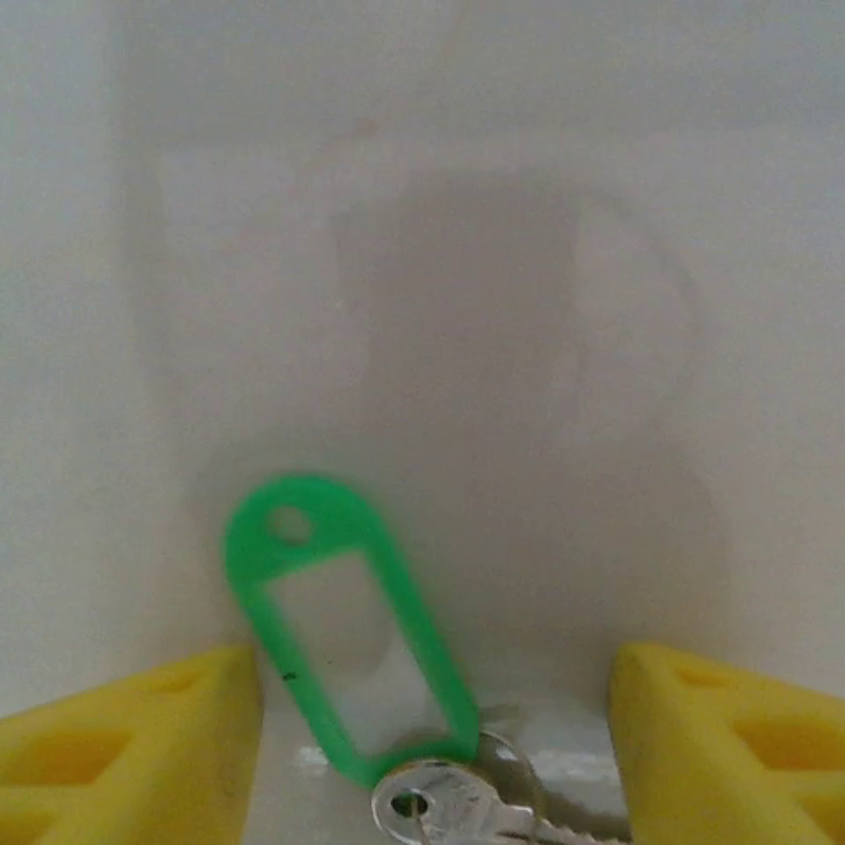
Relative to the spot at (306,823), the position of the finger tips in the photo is higher.
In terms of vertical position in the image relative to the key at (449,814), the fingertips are further up.
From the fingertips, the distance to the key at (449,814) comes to 1.8 cm.
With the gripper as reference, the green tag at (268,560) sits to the left.
